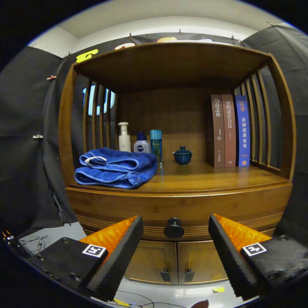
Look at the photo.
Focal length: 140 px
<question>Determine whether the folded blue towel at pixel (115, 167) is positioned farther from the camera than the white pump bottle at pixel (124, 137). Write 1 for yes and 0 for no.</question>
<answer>0</answer>
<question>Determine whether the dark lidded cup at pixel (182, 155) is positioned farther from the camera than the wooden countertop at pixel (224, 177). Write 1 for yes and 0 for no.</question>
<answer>1</answer>
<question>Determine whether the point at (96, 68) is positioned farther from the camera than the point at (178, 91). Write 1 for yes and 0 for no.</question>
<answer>0</answer>
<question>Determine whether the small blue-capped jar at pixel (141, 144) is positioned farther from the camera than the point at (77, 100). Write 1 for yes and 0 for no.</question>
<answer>0</answer>
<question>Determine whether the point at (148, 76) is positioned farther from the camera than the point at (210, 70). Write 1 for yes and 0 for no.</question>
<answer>1</answer>
